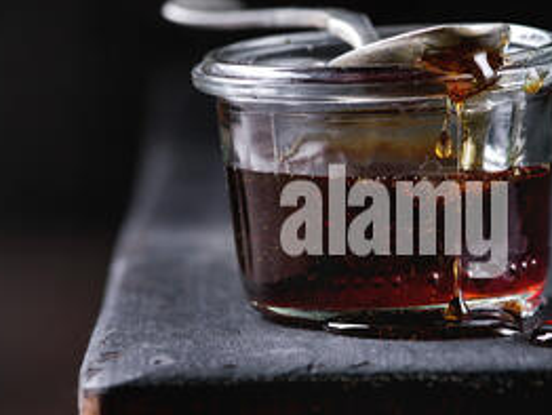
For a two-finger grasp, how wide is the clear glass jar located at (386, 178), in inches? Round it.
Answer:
Around 3 in, I'd say.
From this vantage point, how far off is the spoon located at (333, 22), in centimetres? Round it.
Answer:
That's 59 cm.
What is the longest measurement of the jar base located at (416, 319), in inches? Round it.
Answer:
It's 3 in long.
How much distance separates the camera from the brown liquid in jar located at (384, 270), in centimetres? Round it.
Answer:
Looks like 54 cm.
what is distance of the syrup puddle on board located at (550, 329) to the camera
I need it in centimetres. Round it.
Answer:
Approximately 55 cm.
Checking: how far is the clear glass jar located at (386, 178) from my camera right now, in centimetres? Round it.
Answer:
I'd say 54 cm.
